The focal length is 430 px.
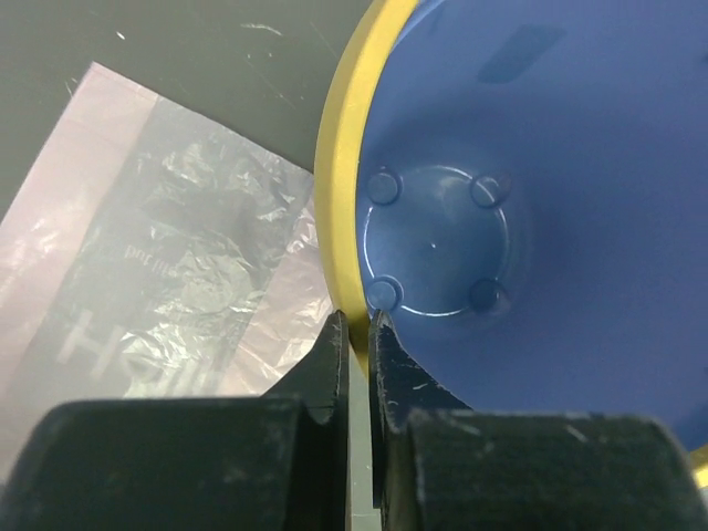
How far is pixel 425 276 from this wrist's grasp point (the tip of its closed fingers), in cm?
31.0

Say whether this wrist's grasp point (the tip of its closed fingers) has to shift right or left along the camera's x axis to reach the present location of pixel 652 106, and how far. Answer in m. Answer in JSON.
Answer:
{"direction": "right", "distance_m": 0.173}

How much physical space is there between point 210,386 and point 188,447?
428 millimetres

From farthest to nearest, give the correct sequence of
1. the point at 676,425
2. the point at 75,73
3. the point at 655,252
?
the point at 75,73
the point at 655,252
the point at 676,425

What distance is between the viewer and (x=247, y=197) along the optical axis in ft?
1.41

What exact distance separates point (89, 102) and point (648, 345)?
50.9 cm

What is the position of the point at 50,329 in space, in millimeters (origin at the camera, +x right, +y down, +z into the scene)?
(-296, 60, 409)

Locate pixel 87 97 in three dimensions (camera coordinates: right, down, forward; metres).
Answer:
(-0.262, -0.162, 0.412)

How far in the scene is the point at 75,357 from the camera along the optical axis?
412 millimetres

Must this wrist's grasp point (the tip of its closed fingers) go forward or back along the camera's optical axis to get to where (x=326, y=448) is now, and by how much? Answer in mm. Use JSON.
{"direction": "back", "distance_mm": 102}

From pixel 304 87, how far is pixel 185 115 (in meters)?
0.12

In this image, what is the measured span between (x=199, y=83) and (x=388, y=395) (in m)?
0.43

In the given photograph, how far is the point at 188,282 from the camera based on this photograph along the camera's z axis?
16.66 inches

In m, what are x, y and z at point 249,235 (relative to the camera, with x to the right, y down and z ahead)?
(-0.110, -0.031, 0.431)

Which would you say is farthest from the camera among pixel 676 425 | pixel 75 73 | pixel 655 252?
pixel 75 73

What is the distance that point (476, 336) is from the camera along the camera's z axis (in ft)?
1.38

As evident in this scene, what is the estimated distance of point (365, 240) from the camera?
1.448 ft

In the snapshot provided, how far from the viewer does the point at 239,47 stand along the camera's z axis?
42.9 centimetres

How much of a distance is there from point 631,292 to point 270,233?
0.31 m

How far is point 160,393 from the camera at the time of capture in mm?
420

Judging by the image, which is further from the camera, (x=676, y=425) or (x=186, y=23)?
(x=186, y=23)

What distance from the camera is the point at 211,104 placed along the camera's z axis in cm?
42.6

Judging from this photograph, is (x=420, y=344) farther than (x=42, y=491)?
Yes

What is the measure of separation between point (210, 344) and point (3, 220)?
225 millimetres

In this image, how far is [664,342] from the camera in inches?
10.17

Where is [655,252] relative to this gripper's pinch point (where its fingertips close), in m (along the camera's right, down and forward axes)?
(0.192, -0.028, 0.130)
